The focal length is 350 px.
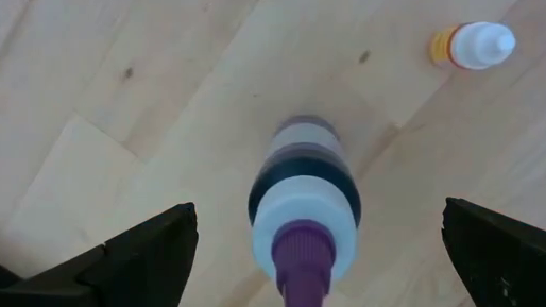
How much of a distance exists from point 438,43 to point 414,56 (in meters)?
0.012

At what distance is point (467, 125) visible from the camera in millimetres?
163

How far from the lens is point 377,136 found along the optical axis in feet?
0.553

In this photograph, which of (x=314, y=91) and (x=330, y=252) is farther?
(x=314, y=91)

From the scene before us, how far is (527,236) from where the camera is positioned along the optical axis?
0.243 ft

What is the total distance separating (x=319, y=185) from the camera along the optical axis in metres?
0.085

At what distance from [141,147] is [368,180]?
0.392 ft

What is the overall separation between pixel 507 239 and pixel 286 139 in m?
0.080

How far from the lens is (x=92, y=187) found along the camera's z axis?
194 millimetres

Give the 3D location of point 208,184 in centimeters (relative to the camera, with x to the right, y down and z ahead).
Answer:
(-3.4, 1.6, 18.6)

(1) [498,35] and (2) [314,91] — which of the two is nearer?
(1) [498,35]

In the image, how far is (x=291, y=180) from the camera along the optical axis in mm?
88

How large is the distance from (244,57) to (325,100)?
0.144 feet

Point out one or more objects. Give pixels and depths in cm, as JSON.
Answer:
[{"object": "purple-capped food coloring bottle", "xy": [304, 221], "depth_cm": 7.8}, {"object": "orange-tipped bottle", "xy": [471, 46], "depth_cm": 12.1}]

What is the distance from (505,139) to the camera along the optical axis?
16.3cm

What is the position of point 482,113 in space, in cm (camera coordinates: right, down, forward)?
(10.1, -1.9, 16.1)

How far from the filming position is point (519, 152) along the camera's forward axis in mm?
164
